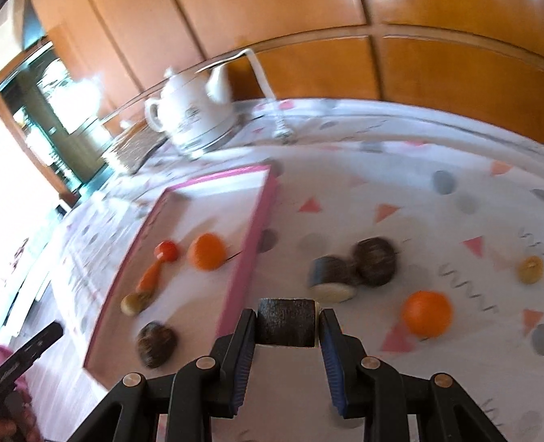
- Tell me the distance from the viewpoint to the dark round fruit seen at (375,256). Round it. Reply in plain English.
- The camera is separated from the dark round fruit seen at (375,256) by 7 inches.
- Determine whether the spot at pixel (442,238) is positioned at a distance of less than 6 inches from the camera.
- no
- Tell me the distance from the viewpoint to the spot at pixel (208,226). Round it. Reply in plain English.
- The distance from the camera to the spot at pixel (208,226) is 12 inches.
